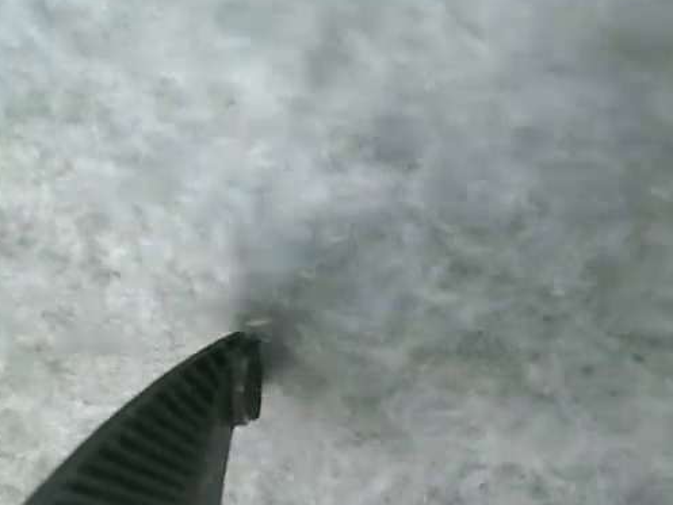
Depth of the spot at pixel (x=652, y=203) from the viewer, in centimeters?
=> 10.5 cm
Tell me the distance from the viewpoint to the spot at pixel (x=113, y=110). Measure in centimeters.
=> 10.0 cm
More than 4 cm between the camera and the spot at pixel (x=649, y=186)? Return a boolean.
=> True
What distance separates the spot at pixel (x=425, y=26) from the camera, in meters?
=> 0.094 m
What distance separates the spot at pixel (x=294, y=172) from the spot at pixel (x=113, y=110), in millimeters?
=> 32 mm
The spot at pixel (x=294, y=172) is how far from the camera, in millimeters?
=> 104 mm
